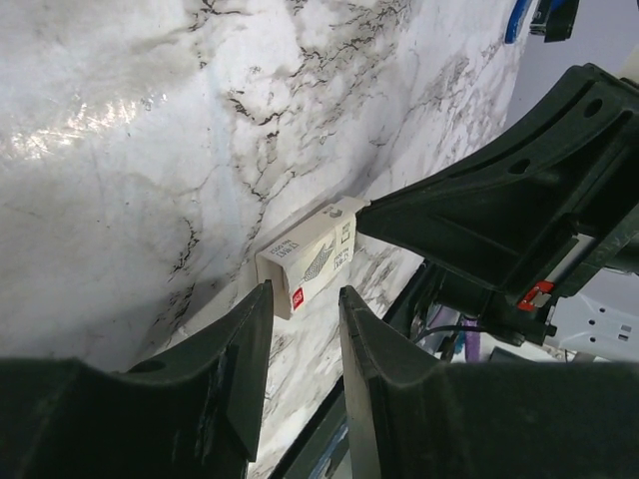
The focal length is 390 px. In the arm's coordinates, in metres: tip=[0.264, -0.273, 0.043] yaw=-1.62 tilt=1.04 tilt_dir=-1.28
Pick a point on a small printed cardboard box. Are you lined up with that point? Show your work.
Small printed cardboard box: at (303, 261)
Where the gripper would land if it went straight down: (247, 269)
Gap right in the image ≈ 0.017 m
Gap up in the image ≈ 0.000 m
Image right, in the arm's axes = (cos(yaw), sin(yaw)) = (cos(-1.62), sin(-1.62)) = (-0.049, -0.999)
Image up, in the arm's axes = (-sin(yaw), cos(yaw)) = (0.999, -0.049)
Move = gap right × image right + gap up × image up = 0.017 × (-0.049, -0.999) + 0.000 × (0.999, -0.049) = (-0.001, -0.017) m
New position = tip + move = (0.264, -0.273) + (-0.001, -0.017) = (0.263, -0.290) m
Distance to move = √((-0.001)² + (-0.017)²) = 0.017 m
Lined up (within 0.02 m)? 0.017 < 0.02, so yes
